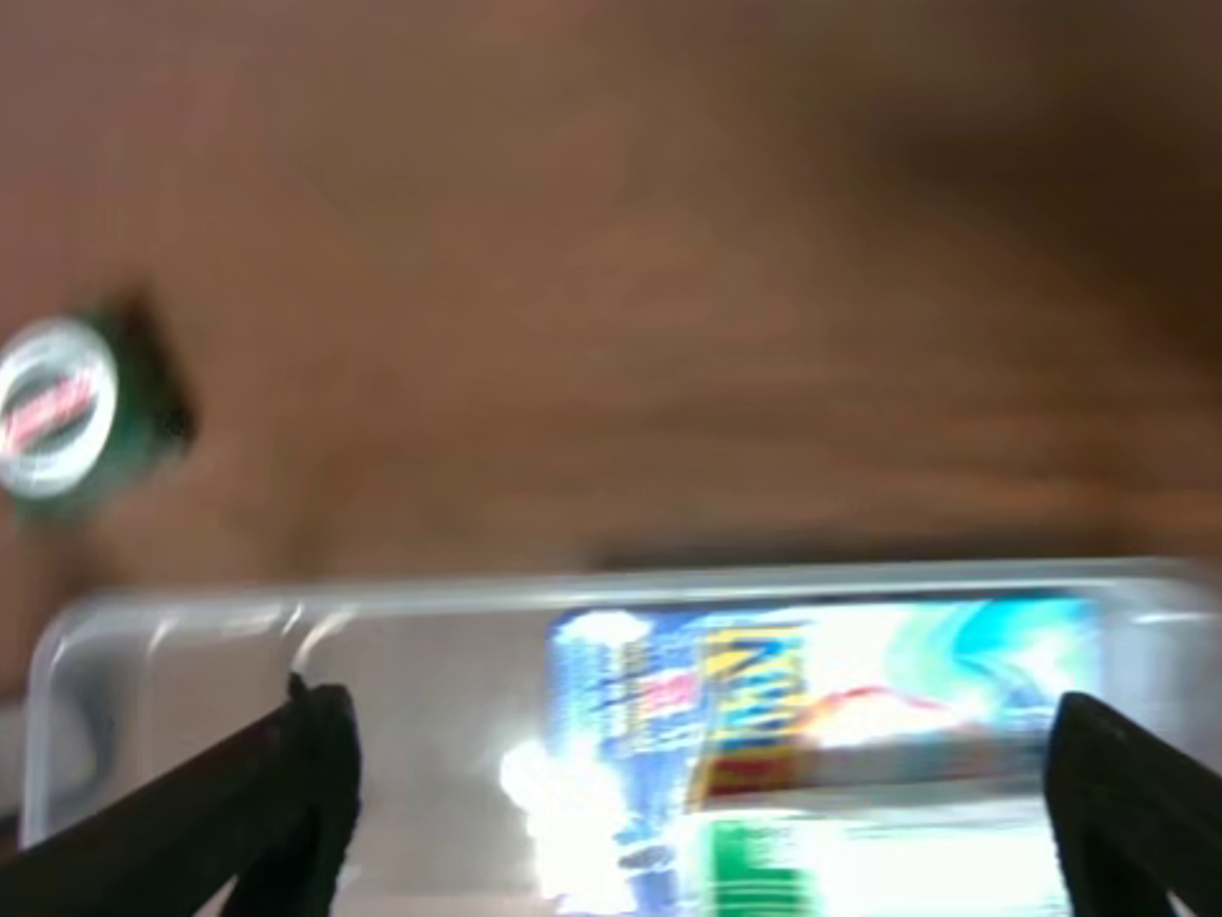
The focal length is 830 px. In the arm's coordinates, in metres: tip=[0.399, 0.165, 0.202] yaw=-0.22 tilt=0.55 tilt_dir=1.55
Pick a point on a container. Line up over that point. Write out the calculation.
Container: at (166, 663)
Spot straight below the gripper: (764, 620)
Error right in the image: about -0.241 m
Error up in the image: about -0.025 m
Image right, in the arm's axes = (cos(yaw), sin(yaw)) = (cos(-0.22), sin(-0.22)) = (0.976, -0.218)
Image up, in the arm's axes = (-sin(yaw), cos(yaw)) = (0.218, 0.976)
Move = error right * image right + error up * image up = -0.241 * (0.976, -0.218) + (-0.025) * (0.218, 0.976) = (-0.241, 0.028) m
Goal = tip + move = (0.399, 0.165) + (-0.241, 0.028) = (0.158, 0.193) m
Length of the move = sqrt((-0.241)^2 + 0.028^2) = 0.243 m
Lined up before the move (within 0.02 m)? 0.243 >= 0.02, so no
